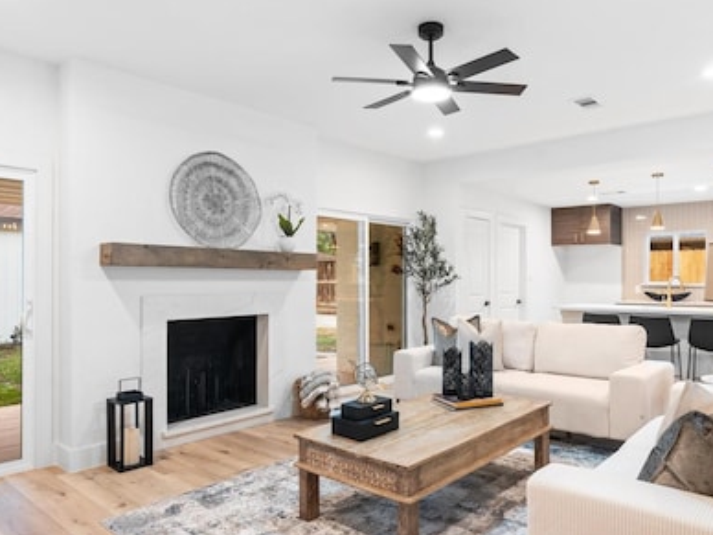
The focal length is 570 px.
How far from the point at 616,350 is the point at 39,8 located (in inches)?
171

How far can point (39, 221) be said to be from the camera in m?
3.90

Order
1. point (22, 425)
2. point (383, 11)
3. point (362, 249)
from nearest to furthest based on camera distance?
point (383, 11)
point (22, 425)
point (362, 249)

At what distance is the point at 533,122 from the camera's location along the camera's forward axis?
5.14 metres

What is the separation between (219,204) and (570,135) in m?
3.45

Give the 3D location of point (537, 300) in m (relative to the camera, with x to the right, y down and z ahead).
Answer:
(2.86, 0.52, 8.81)

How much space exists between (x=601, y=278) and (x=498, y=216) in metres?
2.76

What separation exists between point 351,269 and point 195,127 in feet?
7.83

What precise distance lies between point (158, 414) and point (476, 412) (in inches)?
92.5

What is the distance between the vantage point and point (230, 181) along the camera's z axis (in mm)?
4712

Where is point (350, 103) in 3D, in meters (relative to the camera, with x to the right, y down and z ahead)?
(-0.04, -1.35, 4.73)

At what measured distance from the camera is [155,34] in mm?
3484

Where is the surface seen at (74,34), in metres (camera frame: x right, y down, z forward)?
(-1.67, -1.38, 3.50)

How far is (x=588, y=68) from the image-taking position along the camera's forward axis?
12.6ft

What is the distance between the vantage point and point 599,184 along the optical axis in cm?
721

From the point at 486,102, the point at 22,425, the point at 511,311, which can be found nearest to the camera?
the point at 22,425

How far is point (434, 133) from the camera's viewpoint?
5.58 meters

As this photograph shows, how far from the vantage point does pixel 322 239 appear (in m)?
6.05

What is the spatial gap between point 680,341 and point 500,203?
2945 millimetres

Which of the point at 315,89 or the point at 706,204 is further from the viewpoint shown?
the point at 706,204

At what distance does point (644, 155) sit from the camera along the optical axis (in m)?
5.14

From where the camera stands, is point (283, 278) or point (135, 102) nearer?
point (135, 102)

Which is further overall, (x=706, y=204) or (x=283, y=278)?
(x=706, y=204)
